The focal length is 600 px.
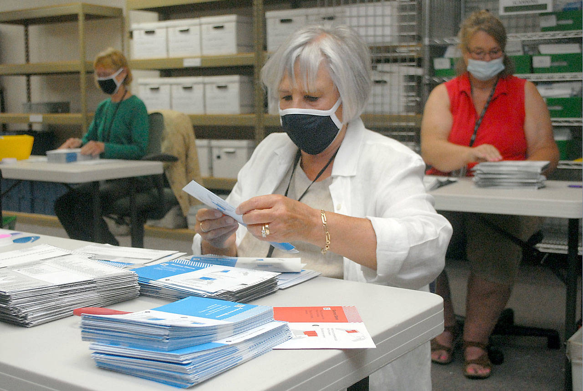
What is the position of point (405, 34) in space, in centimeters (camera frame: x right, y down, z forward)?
(65, -91, 341)

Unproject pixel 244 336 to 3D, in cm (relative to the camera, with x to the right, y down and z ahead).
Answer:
(-6, 18, 76)

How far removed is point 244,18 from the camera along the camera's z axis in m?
4.28

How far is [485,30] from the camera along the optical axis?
269 cm

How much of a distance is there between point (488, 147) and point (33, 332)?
189 cm

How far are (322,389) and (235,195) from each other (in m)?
0.96

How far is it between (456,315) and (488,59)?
1.17 metres

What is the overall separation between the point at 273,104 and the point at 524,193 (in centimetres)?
101

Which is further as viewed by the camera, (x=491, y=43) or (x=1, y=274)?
(x=491, y=43)

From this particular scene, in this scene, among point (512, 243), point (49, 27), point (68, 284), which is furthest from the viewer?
point (49, 27)

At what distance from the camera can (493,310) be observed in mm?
2365

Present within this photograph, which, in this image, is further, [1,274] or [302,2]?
[302,2]

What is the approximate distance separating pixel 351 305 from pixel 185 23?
3819 mm

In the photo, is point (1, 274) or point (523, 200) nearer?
point (1, 274)

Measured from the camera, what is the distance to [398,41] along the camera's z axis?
11.3 feet

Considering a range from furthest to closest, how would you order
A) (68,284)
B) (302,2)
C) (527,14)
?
(302,2) → (527,14) → (68,284)

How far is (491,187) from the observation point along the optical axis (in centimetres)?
224

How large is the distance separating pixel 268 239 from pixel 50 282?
1.31 ft

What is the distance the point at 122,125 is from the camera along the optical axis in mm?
3688

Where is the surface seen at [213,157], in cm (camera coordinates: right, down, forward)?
(-58, -28, 444)

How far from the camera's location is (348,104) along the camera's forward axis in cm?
148

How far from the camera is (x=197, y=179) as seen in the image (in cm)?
400

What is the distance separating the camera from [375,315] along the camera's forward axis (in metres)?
0.94
